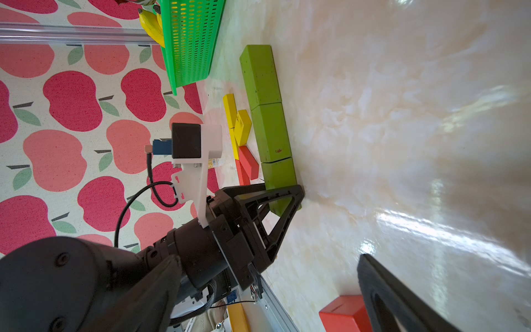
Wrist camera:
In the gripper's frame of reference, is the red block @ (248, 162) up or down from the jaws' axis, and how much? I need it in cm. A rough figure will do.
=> down: 6
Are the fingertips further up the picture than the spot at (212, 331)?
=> Yes
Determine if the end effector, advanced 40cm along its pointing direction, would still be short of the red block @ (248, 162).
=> No
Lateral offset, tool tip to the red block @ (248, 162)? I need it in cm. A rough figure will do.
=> left: 3
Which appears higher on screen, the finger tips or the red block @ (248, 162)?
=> The red block @ (248, 162)
